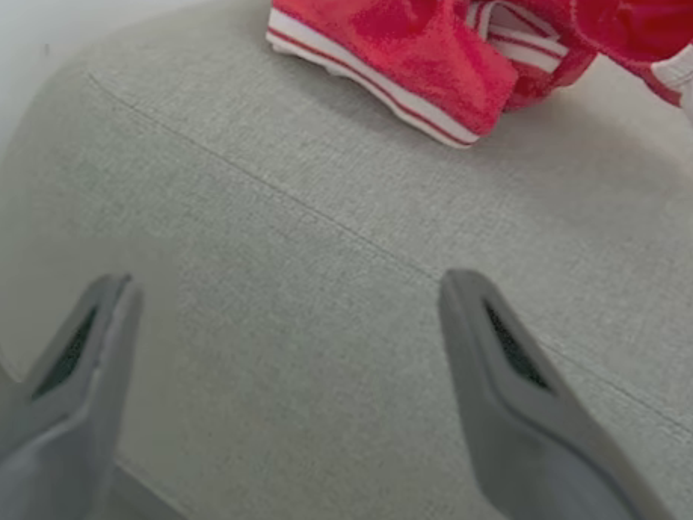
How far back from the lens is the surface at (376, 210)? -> About 36.2 centimetres
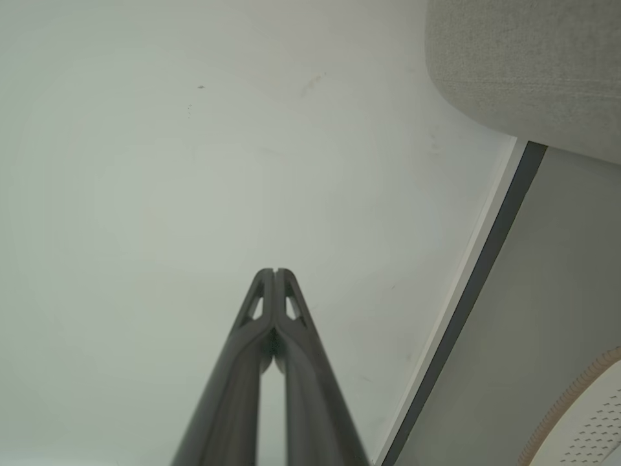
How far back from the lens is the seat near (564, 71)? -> About 20.5 centimetres
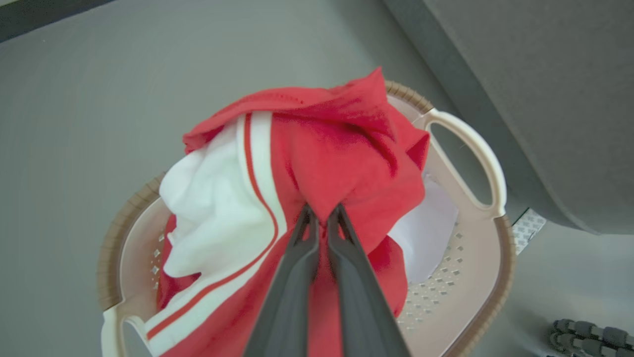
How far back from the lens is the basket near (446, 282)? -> About 23.3 centimetres
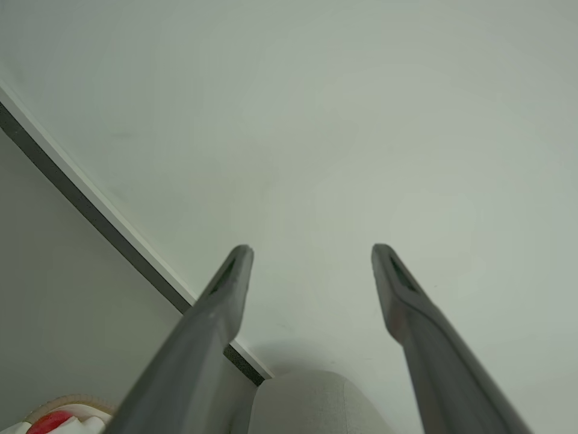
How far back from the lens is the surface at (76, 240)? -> About 59.2 centimetres
